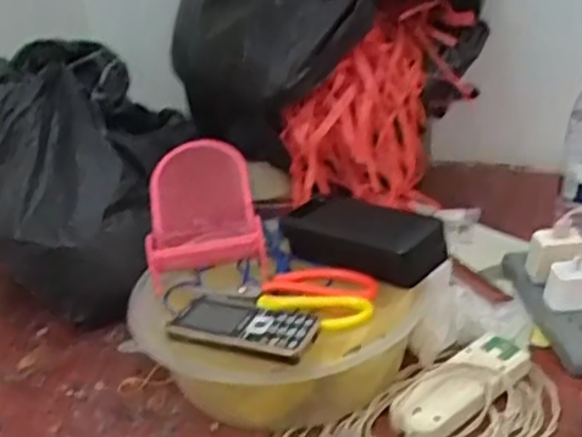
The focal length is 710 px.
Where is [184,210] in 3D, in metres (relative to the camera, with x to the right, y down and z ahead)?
(-0.120, -0.009, 0.792)

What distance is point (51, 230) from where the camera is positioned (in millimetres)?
759

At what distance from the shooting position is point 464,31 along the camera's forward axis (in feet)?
2.805

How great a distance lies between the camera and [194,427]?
0.643 meters

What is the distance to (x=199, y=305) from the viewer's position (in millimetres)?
620

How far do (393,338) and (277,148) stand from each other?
14.10 inches

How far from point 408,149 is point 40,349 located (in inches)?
20.56

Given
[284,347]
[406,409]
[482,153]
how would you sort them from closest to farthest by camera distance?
[284,347]
[406,409]
[482,153]

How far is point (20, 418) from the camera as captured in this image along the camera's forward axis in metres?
0.664

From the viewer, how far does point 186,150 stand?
2.458 ft

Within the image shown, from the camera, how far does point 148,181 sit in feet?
2.574

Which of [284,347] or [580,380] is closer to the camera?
[284,347]

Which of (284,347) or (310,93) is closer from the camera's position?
(284,347)

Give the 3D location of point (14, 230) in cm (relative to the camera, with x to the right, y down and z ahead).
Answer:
(-30.3, 1.3, 76.1)

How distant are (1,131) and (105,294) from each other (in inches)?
8.94

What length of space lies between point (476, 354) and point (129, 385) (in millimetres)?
336

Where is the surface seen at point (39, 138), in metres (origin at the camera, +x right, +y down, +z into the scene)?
(-0.284, -0.090, 0.786)

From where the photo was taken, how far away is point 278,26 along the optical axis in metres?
0.900

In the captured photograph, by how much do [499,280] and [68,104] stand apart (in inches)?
20.50

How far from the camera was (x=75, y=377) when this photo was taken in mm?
717

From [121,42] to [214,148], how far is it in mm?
452

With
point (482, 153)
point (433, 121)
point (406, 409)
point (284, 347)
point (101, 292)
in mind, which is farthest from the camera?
point (482, 153)

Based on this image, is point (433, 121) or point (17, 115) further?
point (433, 121)
